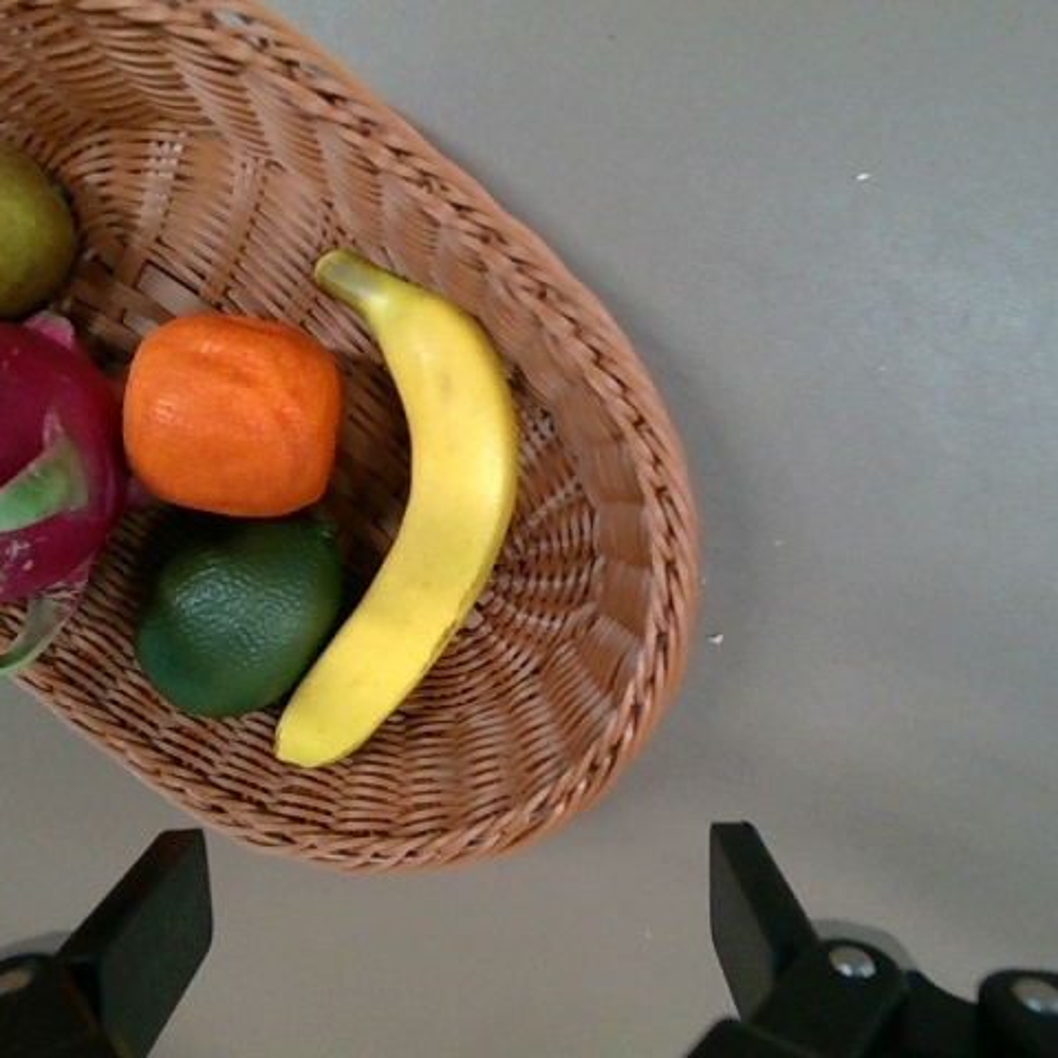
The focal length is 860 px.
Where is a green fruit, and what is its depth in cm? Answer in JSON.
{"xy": [239, 611], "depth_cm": 29.4}
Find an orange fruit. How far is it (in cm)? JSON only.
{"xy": [230, 395], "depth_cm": 26.8}
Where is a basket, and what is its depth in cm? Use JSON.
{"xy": [219, 153], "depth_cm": 30.9}
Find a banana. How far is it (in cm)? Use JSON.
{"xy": [439, 358], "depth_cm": 28.5}
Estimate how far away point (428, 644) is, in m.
0.304
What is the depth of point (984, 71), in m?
0.284
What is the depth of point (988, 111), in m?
0.287
